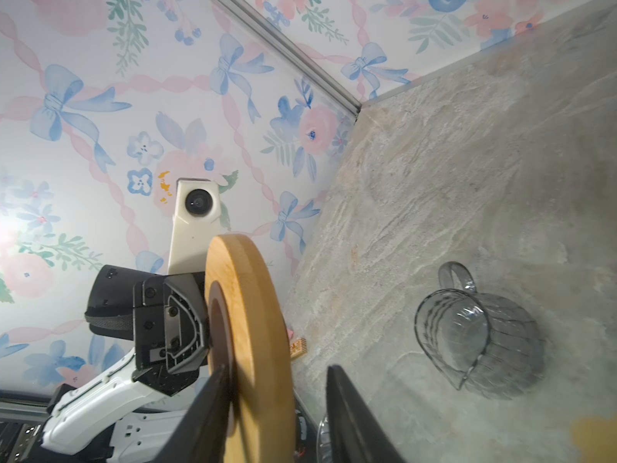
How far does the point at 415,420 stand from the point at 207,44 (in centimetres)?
83.3

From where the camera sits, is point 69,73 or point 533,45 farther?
point 69,73

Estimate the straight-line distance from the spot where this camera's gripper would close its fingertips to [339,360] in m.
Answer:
0.461

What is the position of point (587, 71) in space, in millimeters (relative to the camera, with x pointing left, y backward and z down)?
(-356, -383, -194)

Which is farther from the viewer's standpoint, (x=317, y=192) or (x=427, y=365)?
(x=317, y=192)

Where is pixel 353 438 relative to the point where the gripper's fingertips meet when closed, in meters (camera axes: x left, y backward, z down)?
(-0.023, 0.028, -0.003)

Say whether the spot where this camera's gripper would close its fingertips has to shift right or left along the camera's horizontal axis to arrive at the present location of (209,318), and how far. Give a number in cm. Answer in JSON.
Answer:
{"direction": "left", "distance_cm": 4.2}

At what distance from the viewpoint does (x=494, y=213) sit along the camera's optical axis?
40.1 cm

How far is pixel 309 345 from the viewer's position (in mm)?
591

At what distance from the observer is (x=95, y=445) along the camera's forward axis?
0.344m

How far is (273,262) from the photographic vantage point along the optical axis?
78.5 centimetres

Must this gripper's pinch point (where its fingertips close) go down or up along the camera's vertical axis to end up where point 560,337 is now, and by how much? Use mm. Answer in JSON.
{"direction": "down", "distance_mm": 53}

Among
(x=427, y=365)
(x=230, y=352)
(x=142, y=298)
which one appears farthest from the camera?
(x=427, y=365)

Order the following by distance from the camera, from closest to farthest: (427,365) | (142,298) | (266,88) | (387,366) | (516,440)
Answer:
1. (142,298)
2. (516,440)
3. (427,365)
4. (387,366)
5. (266,88)

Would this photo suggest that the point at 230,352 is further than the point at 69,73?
No

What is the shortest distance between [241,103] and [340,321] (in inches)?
22.58

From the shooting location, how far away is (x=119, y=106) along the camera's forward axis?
1.770 feet

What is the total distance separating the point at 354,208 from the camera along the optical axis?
64.8 cm

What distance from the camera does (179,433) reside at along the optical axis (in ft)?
0.198

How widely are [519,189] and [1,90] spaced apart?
90.4 cm

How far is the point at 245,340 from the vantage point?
77 millimetres

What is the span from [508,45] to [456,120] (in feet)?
0.424

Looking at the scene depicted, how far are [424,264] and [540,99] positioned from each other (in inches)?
10.60

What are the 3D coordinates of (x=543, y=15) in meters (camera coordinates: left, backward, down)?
(-0.372, -0.466, -0.324)

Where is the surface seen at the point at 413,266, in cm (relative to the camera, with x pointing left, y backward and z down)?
(-17.5, -46.8, 5.6)

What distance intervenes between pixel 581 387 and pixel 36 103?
3.004 feet

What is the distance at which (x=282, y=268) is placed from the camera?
804mm
